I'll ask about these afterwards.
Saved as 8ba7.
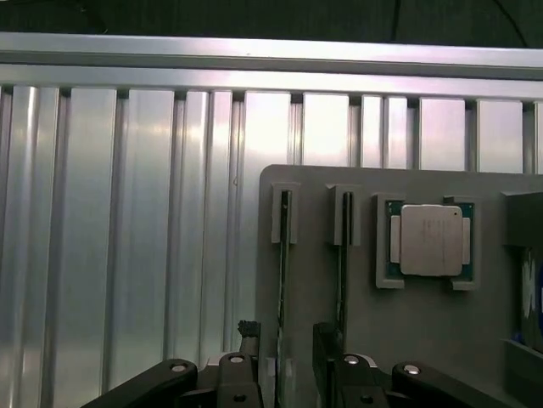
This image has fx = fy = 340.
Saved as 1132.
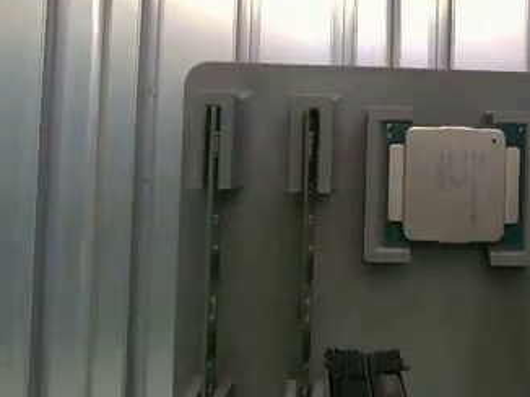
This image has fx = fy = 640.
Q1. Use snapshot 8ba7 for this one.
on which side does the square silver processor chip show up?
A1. right

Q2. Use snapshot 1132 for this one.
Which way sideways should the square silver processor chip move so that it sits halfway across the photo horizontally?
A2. left

